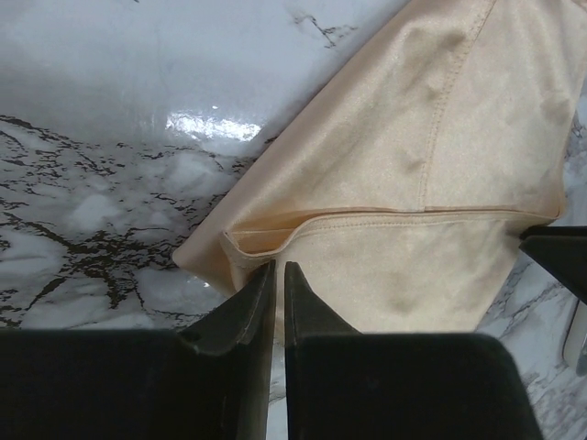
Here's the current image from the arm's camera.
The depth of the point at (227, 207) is 14.5 cm.
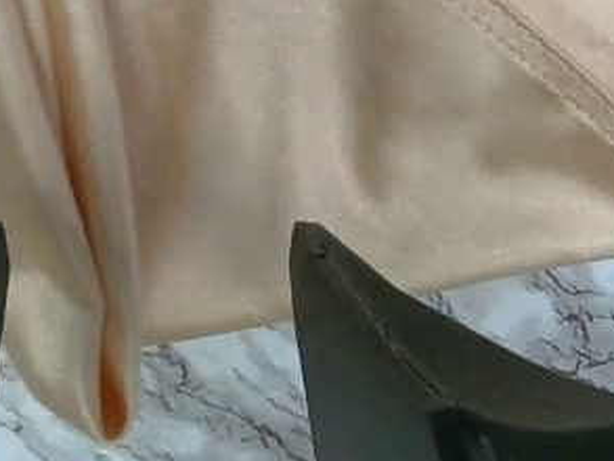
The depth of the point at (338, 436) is 11.0 cm.
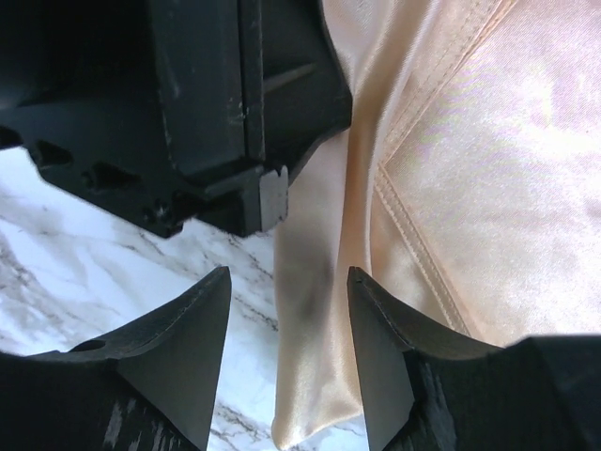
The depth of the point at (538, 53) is 13.6 cm.
